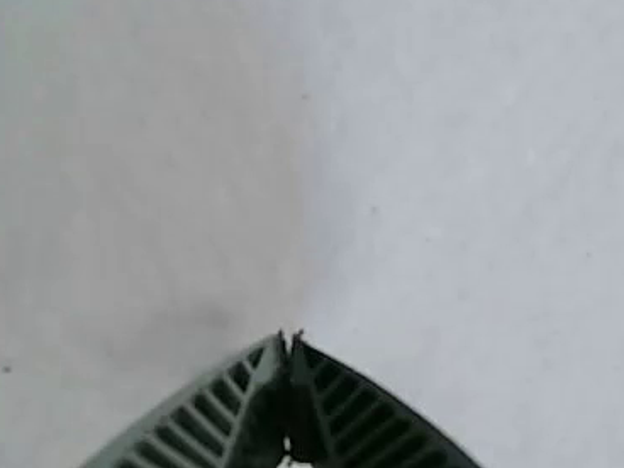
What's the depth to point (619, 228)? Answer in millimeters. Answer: Approx. 134mm.
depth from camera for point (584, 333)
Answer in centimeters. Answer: Approx. 13.6cm.
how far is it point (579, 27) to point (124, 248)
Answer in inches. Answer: Approx. 3.3in.
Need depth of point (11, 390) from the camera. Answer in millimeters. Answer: Approx. 128mm.
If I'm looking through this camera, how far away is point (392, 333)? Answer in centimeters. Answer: Approx. 13.3cm.
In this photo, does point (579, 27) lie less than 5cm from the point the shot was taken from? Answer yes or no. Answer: No.
